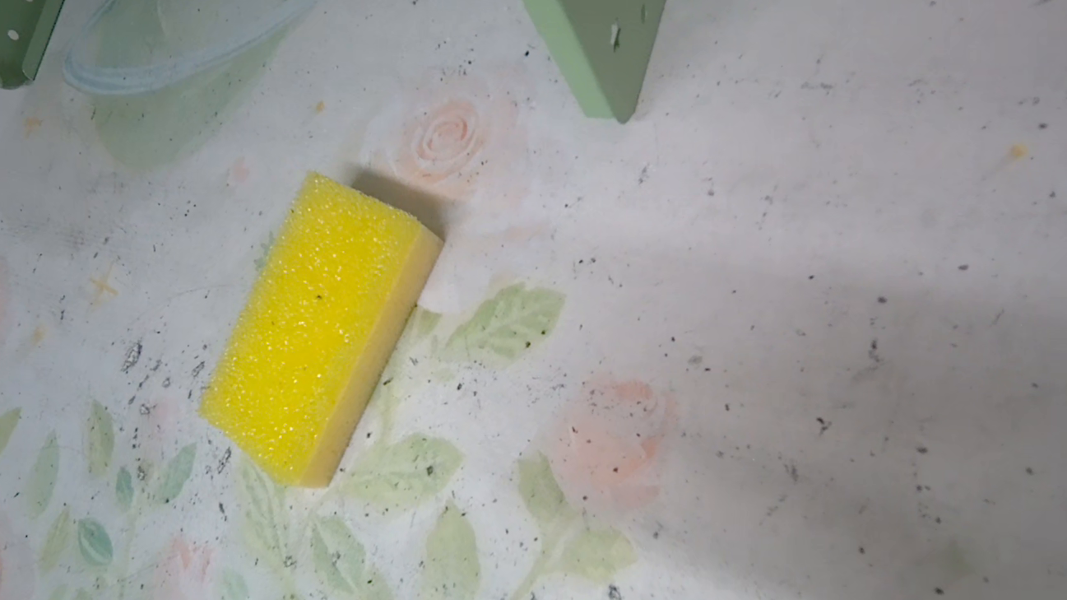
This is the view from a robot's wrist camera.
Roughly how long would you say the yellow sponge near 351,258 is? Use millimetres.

115 mm

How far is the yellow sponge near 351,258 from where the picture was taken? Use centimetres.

23.3 cm

